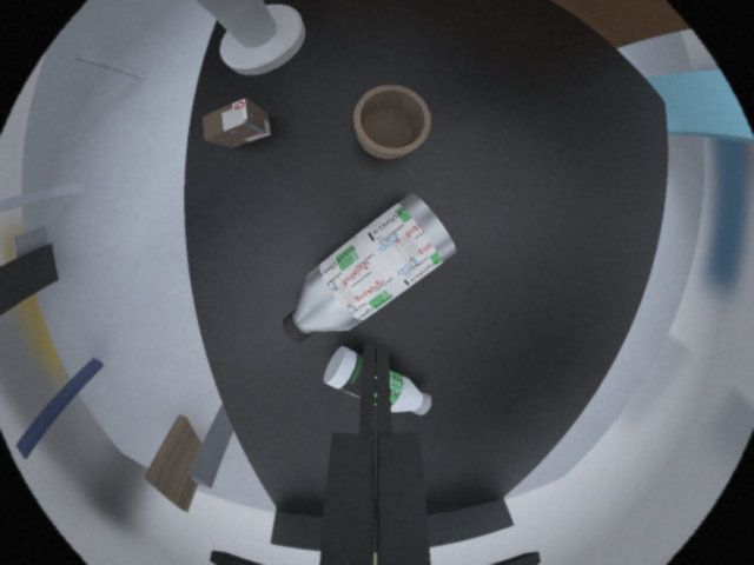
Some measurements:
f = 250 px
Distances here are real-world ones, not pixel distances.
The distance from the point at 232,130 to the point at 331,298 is 16.5 centimetres.
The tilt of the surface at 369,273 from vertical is 77 deg.
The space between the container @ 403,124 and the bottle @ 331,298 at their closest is 3.3 centimetres.
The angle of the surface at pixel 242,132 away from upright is 0 deg.
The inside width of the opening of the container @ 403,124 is 5.0 centimetres.
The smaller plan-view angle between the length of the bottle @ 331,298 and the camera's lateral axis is 38 deg.
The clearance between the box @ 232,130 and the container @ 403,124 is 8.4 centimetres.
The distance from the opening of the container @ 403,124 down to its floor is 4.2 centimetres.
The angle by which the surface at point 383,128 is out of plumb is 90 deg.
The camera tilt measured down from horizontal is 69 deg.
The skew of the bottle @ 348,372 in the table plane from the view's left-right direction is 35 deg.
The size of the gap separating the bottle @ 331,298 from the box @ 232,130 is 13.2 centimetres.
